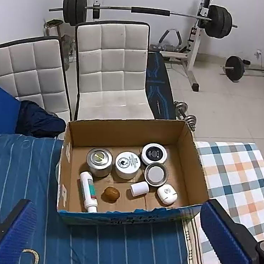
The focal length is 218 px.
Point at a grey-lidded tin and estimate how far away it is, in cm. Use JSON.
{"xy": [156, 174], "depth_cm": 56.3}
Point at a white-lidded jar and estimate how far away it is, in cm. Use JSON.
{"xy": [127, 164], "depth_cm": 57.8}
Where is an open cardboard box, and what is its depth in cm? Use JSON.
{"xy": [197, 168], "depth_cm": 51.3}
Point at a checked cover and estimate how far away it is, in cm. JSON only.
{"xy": [233, 168], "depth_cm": 62.5}
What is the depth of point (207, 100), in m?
1.927
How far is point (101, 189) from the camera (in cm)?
56.5
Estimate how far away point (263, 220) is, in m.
0.515
